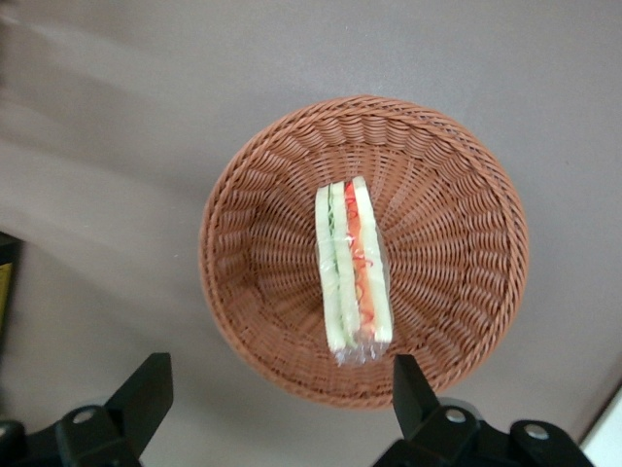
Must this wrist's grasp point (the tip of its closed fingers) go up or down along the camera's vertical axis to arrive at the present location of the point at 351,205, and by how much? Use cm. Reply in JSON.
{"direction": "up", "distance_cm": 8.1}

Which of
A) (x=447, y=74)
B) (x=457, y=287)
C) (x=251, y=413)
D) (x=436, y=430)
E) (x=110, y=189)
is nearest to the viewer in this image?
(x=436, y=430)

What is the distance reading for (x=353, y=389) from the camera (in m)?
0.376

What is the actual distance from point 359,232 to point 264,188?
11.0 cm

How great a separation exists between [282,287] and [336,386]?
11.4 cm

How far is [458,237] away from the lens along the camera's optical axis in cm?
36.0

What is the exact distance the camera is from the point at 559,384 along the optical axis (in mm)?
405

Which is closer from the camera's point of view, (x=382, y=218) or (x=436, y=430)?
(x=436, y=430)

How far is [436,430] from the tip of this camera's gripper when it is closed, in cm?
7.9

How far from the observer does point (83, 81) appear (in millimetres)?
374

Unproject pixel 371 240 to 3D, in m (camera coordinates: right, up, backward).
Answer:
(0.047, -0.002, -0.307)

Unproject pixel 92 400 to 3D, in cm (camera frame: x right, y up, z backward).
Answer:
(-27.0, -19.8, -45.8)

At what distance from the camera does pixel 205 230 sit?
1.121ft

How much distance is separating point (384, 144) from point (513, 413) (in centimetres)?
33.0

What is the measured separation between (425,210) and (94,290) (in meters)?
0.372

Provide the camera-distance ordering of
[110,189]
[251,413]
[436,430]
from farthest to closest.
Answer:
[251,413], [110,189], [436,430]

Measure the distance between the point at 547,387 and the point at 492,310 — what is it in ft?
0.494

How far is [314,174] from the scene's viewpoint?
36.2 cm

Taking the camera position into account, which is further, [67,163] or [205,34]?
[67,163]

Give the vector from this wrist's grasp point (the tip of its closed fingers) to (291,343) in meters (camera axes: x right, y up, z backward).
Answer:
(-0.012, -0.058, -0.231)

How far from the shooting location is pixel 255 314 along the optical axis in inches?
15.22

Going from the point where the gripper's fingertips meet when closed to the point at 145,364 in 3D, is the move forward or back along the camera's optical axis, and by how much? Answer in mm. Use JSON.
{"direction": "back", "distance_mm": 29}

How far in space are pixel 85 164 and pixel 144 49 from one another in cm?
13.4

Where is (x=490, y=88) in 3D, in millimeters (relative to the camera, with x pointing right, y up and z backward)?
(162, 138, -344)

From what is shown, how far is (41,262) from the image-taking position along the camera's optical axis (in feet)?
1.392

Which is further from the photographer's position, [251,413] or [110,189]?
[251,413]

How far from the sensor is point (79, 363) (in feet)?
1.480
